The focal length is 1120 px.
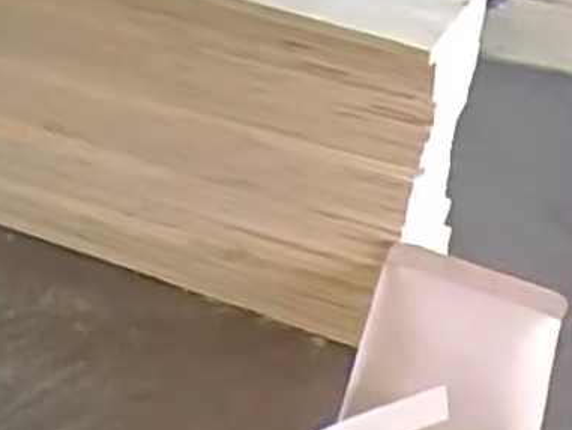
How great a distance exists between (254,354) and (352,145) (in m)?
0.157

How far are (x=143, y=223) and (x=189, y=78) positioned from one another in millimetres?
119

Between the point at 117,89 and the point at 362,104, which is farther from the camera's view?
the point at 117,89

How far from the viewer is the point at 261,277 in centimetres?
76.0

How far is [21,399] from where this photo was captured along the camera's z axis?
0.687 metres

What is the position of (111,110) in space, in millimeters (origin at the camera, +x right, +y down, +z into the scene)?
(-115, -69, 748)

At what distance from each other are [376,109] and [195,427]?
217 mm

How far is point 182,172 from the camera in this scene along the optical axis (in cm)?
75.1

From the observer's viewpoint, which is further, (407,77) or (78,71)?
(78,71)

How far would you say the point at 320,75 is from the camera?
2.205 feet

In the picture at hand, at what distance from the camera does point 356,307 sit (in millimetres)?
740

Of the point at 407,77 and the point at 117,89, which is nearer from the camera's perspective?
the point at 407,77

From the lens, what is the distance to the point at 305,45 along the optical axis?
0.665m

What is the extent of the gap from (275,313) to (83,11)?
23.6cm

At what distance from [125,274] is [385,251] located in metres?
0.192

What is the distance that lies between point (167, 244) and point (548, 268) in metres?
0.289

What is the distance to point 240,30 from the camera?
0.678 metres

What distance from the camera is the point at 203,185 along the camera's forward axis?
0.749m

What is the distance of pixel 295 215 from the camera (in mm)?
731

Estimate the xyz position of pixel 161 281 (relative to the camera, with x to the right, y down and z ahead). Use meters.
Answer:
(-0.087, 0.046, 0.791)

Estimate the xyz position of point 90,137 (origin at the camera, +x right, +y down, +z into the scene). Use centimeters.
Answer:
(-13.2, -5.2, 76.5)
